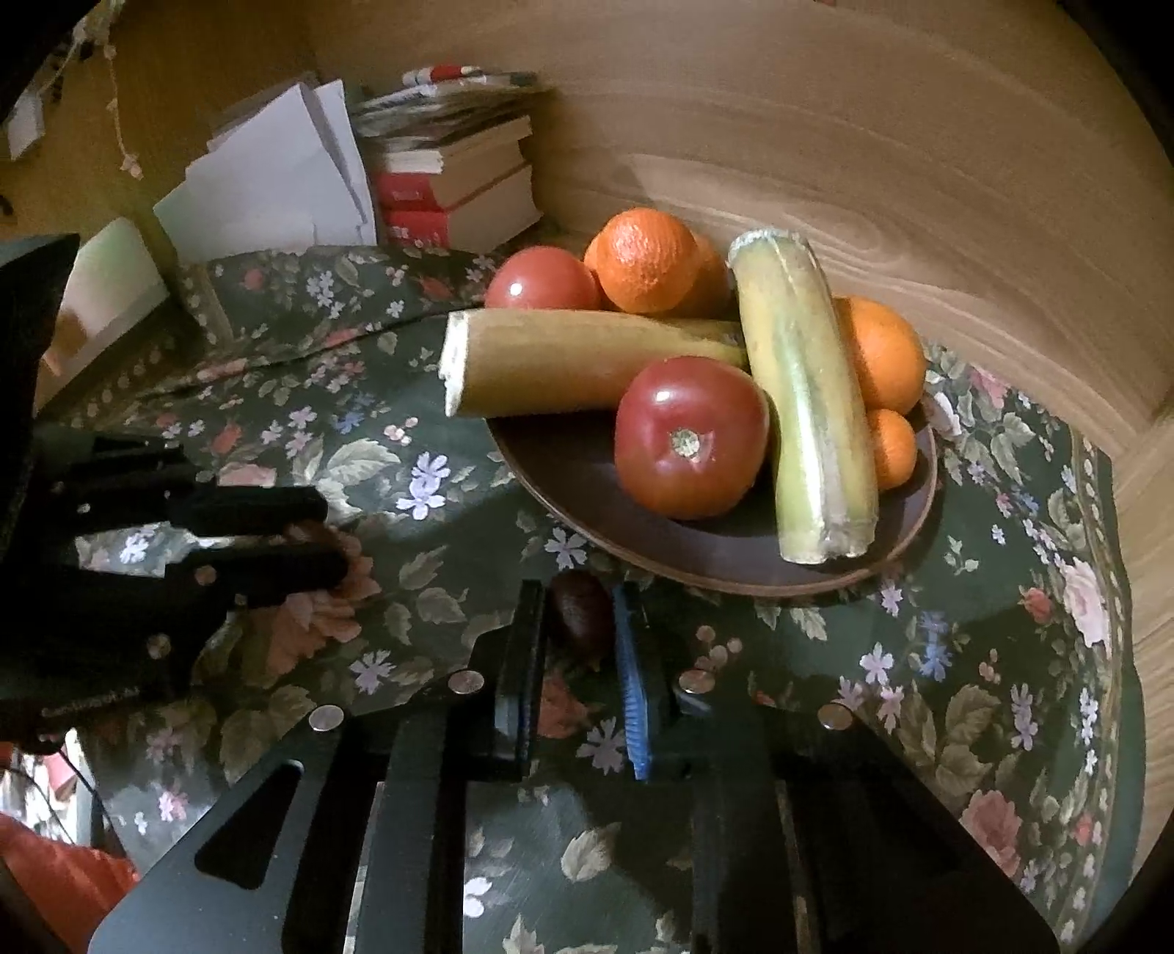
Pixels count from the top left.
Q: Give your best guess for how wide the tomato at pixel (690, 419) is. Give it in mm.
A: Just about 43 millimetres.
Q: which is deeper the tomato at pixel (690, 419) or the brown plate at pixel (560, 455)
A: The brown plate is the more distant one.
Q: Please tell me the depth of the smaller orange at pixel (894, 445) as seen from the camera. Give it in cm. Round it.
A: Estimated at 13 centimetres.
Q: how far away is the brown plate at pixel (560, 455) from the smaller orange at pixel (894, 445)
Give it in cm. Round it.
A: I'd say 12 centimetres.
